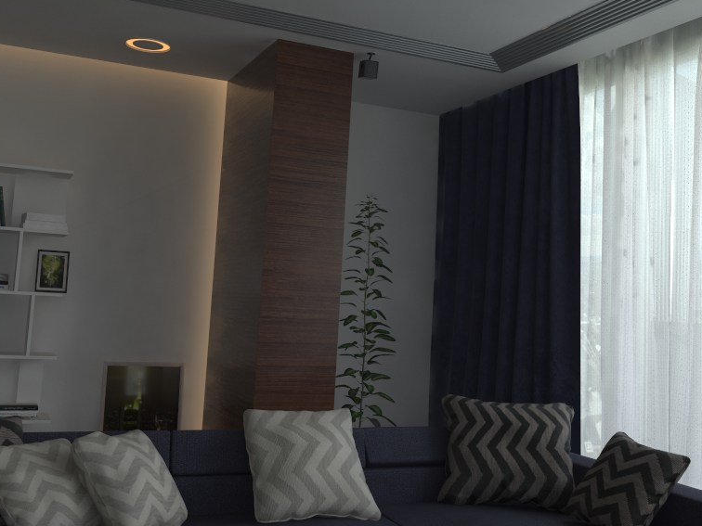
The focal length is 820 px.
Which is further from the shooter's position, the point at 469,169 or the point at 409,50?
the point at 469,169

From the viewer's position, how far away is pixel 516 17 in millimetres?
3892

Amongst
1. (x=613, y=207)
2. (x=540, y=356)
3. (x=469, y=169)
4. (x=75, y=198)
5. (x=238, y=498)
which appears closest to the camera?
(x=238, y=498)

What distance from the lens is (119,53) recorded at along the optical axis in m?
4.88

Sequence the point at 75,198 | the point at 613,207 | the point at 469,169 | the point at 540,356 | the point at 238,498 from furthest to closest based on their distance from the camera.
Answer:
1. the point at 469,169
2. the point at 75,198
3. the point at 540,356
4. the point at 613,207
5. the point at 238,498

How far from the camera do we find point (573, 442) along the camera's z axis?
177 inches

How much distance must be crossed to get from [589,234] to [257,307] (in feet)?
6.19

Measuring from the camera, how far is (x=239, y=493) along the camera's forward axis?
3261 millimetres

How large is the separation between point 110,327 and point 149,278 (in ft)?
1.25

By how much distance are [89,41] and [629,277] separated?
10.7 ft

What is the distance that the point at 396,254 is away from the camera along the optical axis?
585 cm

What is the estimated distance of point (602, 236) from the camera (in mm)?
4385

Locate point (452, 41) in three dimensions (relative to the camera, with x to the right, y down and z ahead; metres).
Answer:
(0.54, -1.18, 4.30)

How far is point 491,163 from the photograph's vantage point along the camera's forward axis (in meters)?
5.41

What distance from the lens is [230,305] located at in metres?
4.88

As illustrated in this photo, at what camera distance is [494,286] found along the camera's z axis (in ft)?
17.2

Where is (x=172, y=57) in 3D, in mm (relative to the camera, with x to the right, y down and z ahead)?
(-1081, -1242, 4916)

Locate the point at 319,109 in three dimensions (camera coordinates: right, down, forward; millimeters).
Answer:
(-173, -856, 4514)

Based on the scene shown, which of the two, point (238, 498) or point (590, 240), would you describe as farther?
point (590, 240)

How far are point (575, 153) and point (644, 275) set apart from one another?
2.79 feet

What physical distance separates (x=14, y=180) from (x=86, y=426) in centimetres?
156

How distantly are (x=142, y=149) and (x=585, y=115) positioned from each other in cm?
276
